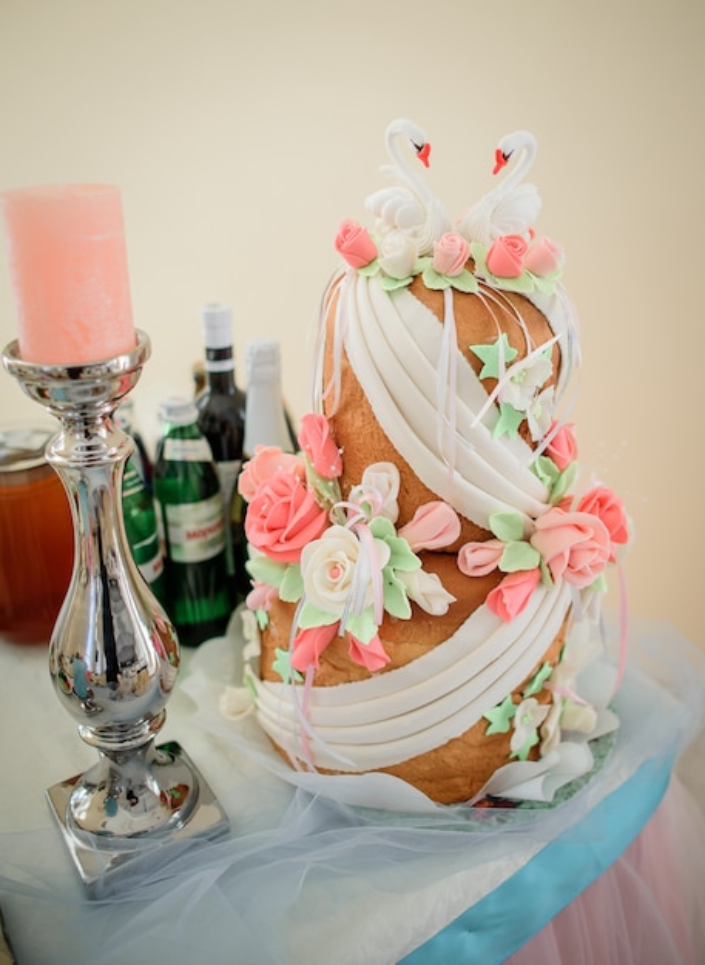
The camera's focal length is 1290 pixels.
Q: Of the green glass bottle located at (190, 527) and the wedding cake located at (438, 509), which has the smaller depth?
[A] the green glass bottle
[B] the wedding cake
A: B
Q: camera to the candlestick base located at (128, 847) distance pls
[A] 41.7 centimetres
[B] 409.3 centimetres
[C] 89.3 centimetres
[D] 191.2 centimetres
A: C
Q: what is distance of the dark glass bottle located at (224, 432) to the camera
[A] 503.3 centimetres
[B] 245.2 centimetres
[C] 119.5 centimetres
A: C
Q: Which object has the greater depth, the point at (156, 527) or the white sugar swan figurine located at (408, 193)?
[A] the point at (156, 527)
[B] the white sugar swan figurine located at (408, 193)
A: A
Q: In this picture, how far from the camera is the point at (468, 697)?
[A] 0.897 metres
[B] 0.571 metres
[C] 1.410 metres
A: A
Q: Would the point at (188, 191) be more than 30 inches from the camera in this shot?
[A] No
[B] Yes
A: B
